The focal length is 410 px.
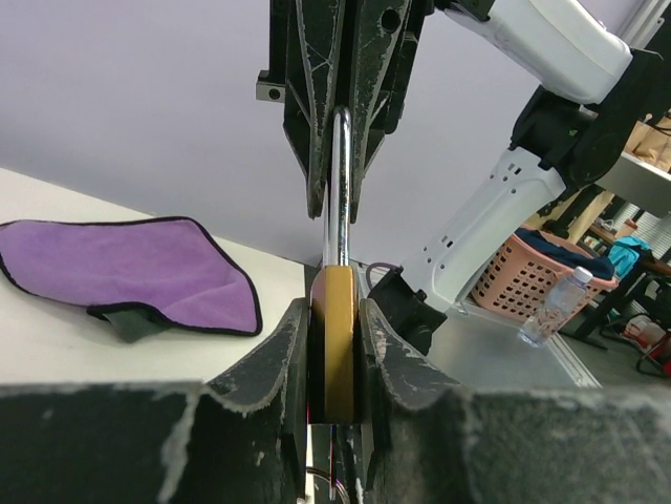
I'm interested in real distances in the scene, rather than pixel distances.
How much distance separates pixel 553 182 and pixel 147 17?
584mm

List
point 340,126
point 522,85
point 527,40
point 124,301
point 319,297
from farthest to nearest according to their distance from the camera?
point 522,85 > point 124,301 > point 527,40 > point 340,126 > point 319,297

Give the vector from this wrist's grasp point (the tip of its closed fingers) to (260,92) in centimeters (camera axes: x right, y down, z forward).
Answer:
(-4.0, -10.2, 6.5)

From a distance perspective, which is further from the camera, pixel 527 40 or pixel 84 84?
pixel 84 84

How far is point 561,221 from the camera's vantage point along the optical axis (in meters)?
1.30

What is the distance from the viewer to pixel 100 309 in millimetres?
407

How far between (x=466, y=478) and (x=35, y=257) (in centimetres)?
54.7

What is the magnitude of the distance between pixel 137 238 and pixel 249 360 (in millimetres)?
560

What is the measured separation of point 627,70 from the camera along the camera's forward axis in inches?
14.34

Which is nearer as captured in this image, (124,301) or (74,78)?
(124,301)

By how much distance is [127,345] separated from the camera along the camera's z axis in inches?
16.84

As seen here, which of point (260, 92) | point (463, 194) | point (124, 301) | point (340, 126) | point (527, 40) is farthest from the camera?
point (463, 194)

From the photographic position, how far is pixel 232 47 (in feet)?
2.00

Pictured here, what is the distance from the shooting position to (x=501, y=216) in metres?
0.43

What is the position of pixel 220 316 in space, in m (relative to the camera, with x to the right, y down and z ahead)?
(-0.149, 0.080, 0.502)

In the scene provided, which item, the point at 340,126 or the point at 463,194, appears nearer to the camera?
the point at 340,126

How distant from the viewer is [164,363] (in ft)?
1.41

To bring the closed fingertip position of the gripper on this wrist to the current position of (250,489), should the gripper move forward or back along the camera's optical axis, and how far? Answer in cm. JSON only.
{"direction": "back", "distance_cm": 10.0}

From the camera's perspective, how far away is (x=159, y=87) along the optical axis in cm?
62.7

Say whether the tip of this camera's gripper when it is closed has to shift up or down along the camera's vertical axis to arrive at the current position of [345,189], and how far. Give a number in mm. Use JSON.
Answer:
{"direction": "up", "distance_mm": 41}

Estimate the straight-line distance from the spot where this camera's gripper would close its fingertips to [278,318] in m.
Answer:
0.44

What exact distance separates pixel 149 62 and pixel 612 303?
3.37m

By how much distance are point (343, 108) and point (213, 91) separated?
55.3 centimetres

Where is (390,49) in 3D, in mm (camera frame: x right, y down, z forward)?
(20, -81, 164)

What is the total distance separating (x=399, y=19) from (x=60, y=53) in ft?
2.10

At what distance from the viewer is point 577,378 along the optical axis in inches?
30.98

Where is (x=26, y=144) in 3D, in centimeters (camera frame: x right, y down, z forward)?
(-50.5, -17.1, 64.8)
